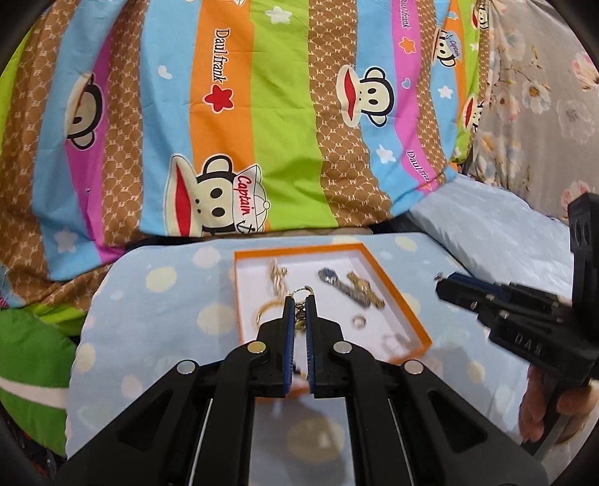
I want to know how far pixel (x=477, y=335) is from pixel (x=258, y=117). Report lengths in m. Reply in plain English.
The Euclidean distance from pixel (x=477, y=335) to pixel (x=258, y=117) measures 0.572 metres.
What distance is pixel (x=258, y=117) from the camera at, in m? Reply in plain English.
The distance from the camera to pixel (x=258, y=117) is 0.434 metres.
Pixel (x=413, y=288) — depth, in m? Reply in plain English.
As far as I can tell, pixel (x=413, y=288) is 0.333 metres from the camera.
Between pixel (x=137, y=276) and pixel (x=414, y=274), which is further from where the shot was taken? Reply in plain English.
Given pixel (x=414, y=274) and pixel (x=137, y=276), the farther one from the lens is pixel (x=414, y=274).
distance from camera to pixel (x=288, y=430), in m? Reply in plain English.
The camera's distance to pixel (x=288, y=430) comes out to 0.162 metres.
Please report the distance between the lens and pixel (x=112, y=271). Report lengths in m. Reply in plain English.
In this image, the depth of pixel (x=112, y=271) is roughly 0.288 metres.
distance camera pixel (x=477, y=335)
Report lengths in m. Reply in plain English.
Pixel (x=477, y=335) sits 0.251 metres from the camera.
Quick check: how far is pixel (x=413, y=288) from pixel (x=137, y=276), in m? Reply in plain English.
Pixel (x=413, y=288) and pixel (x=137, y=276) sit about 0.436 metres from each other.
